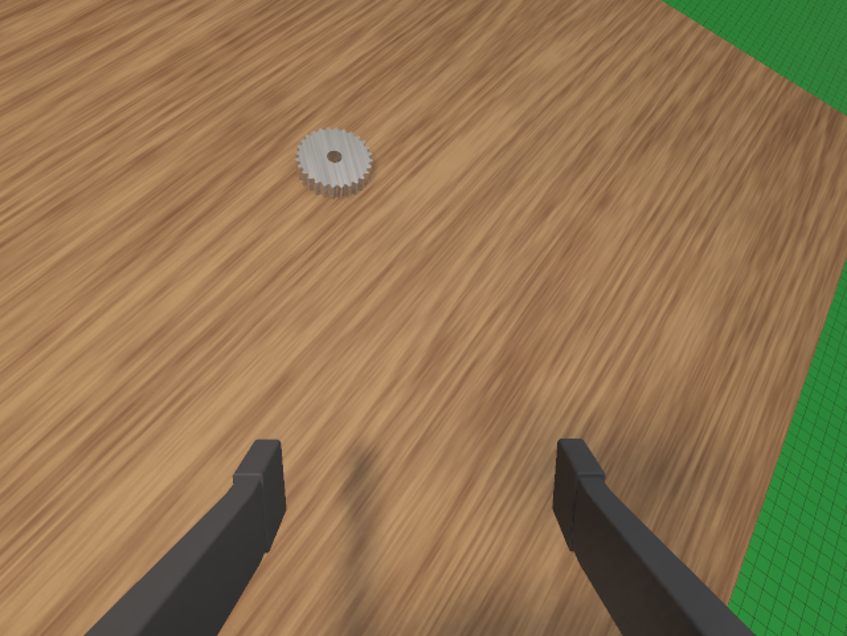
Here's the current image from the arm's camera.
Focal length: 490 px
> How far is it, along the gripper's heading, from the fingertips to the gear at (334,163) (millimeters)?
171 millimeters.
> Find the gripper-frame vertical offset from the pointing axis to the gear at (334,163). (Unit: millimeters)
Up by 96 millimeters.
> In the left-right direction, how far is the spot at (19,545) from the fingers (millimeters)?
Left by 162 millimeters.
